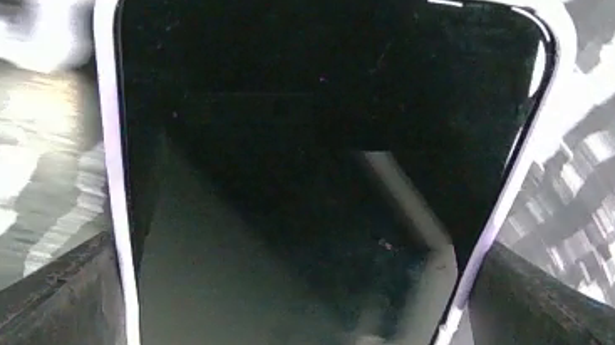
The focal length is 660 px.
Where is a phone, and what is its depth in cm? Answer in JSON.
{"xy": [327, 109], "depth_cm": 10.6}
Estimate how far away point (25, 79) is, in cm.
17.1
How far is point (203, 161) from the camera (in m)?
0.114
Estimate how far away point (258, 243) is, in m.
0.127
